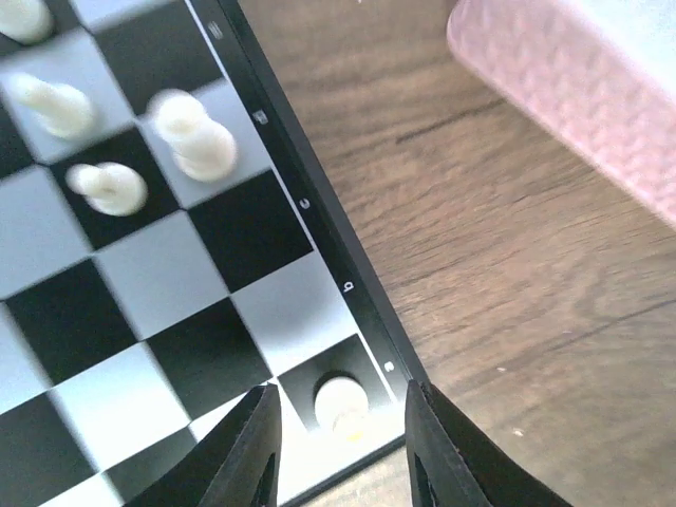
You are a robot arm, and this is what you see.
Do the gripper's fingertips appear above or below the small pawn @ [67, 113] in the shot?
below

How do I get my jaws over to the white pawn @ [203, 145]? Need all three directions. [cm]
3.8 to the left, 5.2 up, 4.0 forward

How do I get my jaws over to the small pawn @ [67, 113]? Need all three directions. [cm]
8.3 to the left, 5.9 up, 5.7 forward

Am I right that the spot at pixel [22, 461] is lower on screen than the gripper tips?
yes

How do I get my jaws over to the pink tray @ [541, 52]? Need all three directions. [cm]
6.5 to the right, 7.6 up, 8.0 forward

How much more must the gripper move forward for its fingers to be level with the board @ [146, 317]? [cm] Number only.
4.1

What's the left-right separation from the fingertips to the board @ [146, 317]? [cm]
6.4 to the left

